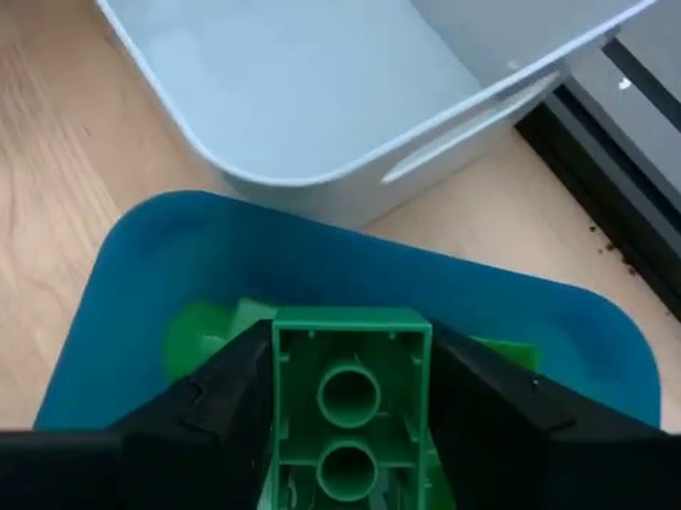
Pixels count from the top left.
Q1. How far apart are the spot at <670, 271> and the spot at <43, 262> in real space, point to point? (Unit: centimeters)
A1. 22.7 cm

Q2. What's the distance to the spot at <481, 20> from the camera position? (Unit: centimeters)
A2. 18.7 cm

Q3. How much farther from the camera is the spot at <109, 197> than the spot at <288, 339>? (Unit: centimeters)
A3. 7.4 cm

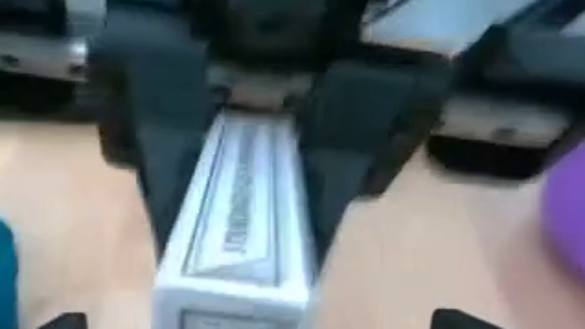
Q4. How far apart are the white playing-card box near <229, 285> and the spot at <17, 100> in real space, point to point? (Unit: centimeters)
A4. 13.8 cm

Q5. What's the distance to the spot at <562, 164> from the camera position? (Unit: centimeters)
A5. 38.2 cm

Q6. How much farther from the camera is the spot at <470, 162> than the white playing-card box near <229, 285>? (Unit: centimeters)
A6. 12.4 cm

